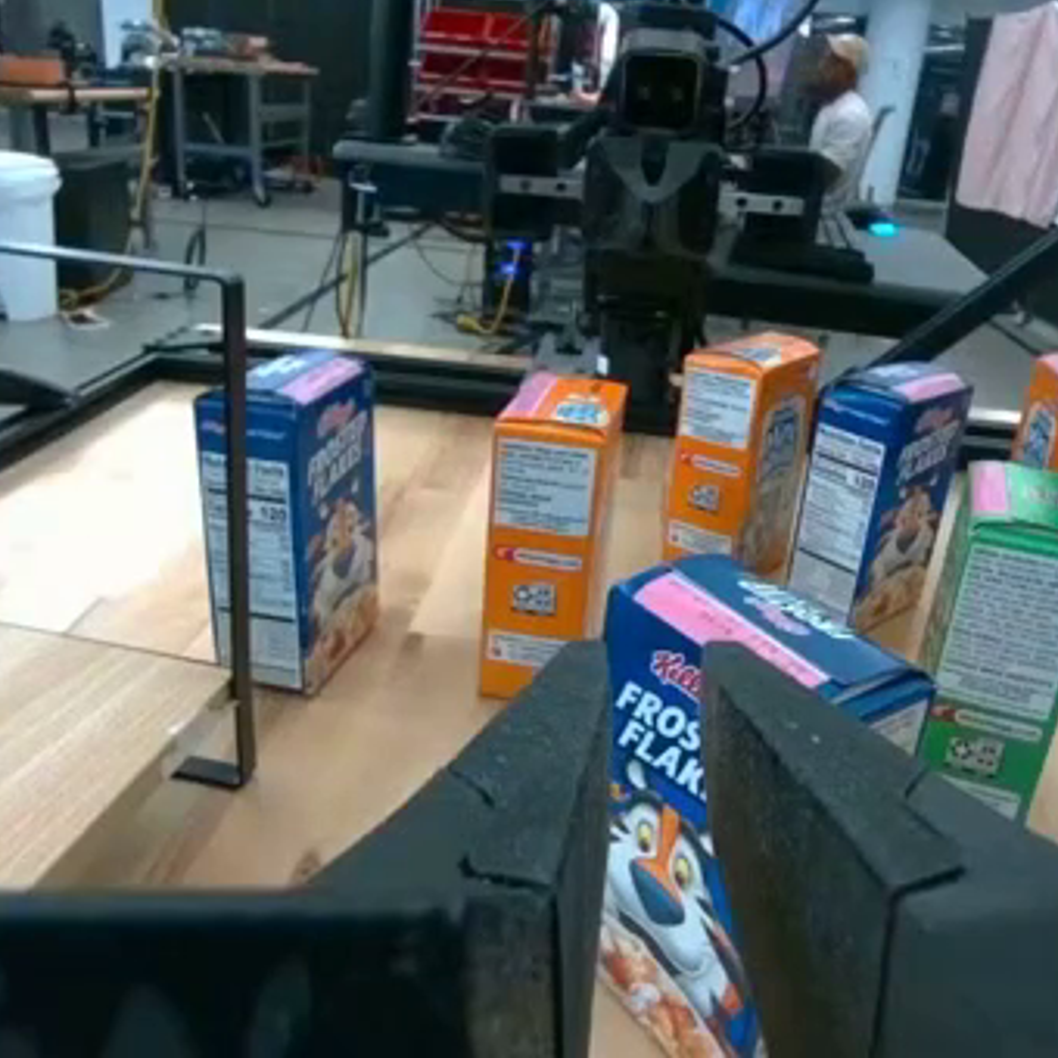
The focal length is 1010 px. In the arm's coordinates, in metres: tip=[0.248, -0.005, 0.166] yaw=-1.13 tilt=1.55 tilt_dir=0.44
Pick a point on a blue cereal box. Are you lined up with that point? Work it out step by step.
Blue cereal box: at (312, 465)
Spot straight below the gripper: below the image
Error right in the image ~ -0.098 m
Error up in the image ~ 0.265 m
Image right, in the arm's axes = (cos(yaw), sin(yaw)) = (cos(-1.13), sin(-1.13)) = (0.427, -0.904)
Image up, in the arm's axes = (-sin(yaw), cos(yaw)) = (0.904, 0.427)
Move = error right * image right + error up * image up = -0.098 * (0.427, -0.904) + 0.265 * (0.904, 0.427) = (0.198, 0.202) m
Target = tip + move = (0.248, -0.005) + (0.198, 0.202) = (0.446, 0.197) m
Length of the move = sqrt(0.198**2 + 0.202**2) = 0.283 m
Lined up (within 0.02 m)? 0.283 >= 0.02, so no
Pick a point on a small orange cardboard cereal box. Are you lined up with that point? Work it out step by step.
Small orange cardboard cereal box: at (754, 374)
Spot straight below the gripper: below the image
Error right in the image ~ 0.085 m
Error up in the image ~ 0.377 m
Image right, in the arm's axes = (cos(yaw), sin(yaw)) = (cos(-1.13), sin(-1.13)) = (0.427, -0.904)
Image up, in the arm's axes = (-sin(yaw), cos(yaw)) = (0.904, 0.427)
Move = error right * image right + error up * image up = 0.085 * (0.427, -0.904) + 0.377 * (0.904, 0.427) = (0.377, 0.084) m
Target = tip + move = (0.248, -0.005) + (0.377, 0.084) = (0.625, 0.079) m
Length of the move = sqrt(0.377**2 + 0.084**2) = 0.386 m
Lined up (within 0.02 m)? 0.386 >= 0.02, so no
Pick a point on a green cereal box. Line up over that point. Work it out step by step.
Green cereal box: at (1025, 558)
Spot straight below the gripper: below the image
Error right in the image ~ 0.139 m
Error up in the image ~ 0.192 m
Image right, in the arm's axes = (cos(yaw), sin(yaw)) = (cos(-1.13), sin(-1.13)) = (0.427, -0.904)
Image up, in the arm's axes = (-sin(yaw), cos(yaw)) = (0.904, 0.427)
Move = error right * image right + error up * image up = 0.139 * (0.427, -0.904) + 0.192 * (0.904, 0.427) = (0.233, -0.044) m
Target = tip + move = (0.248, -0.005) + (0.233, -0.044) = (0.481, -0.049) m
Length of the move = sqrt(0.233**2 + (-0.044)**2) = 0.237 m
Lined up already (within 0.02 m)? 0.237 >= 0.02, so no
